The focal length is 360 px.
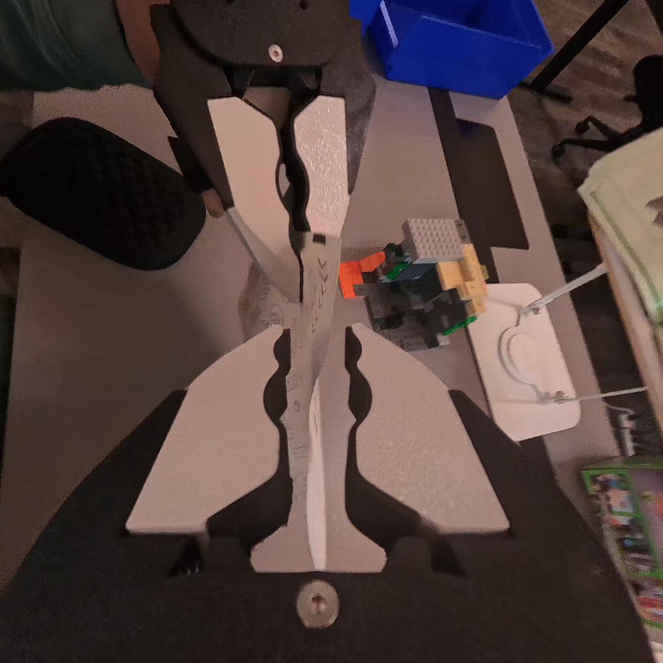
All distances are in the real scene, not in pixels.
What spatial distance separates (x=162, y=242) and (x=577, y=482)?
61.3 cm

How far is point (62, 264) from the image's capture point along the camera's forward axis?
0.35 m

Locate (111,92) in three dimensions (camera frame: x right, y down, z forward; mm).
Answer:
(-260, -279, 429)

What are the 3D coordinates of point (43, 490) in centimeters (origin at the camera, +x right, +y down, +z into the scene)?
(-24.0, 13.3, 28.1)

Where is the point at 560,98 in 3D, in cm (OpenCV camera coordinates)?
(139.9, -141.8, 235.0)

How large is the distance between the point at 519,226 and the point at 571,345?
0.702 ft

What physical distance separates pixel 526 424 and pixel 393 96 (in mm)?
555

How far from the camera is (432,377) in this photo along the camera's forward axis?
10.0 centimetres

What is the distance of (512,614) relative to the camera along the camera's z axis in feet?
0.15

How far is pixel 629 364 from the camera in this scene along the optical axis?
5.943 feet

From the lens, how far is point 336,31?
0.16m

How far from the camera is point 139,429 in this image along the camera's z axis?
7.9 centimetres

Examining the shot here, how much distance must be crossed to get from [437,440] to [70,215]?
0.41 m

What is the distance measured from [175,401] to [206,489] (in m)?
0.03

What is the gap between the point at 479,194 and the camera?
2.039 feet

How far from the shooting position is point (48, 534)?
58 millimetres

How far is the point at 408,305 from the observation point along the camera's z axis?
0.48 meters

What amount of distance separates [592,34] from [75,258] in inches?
107.95
